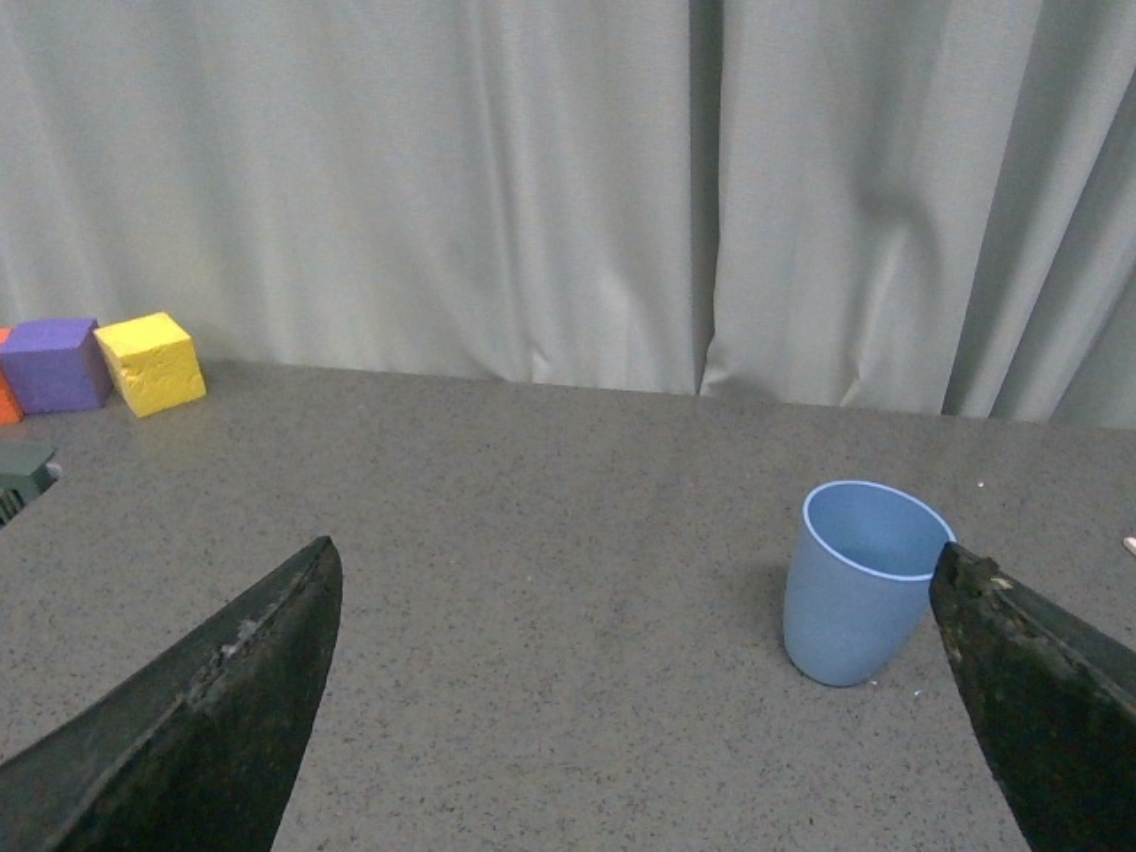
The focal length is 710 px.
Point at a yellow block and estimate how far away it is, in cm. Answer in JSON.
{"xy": [151, 364], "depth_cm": 60.2}
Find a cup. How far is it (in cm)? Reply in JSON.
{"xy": [865, 579], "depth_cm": 33.9}
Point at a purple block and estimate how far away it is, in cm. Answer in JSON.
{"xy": [57, 364], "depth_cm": 59.2}
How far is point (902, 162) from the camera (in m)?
0.551
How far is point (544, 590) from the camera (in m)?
0.461
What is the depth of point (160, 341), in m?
0.604
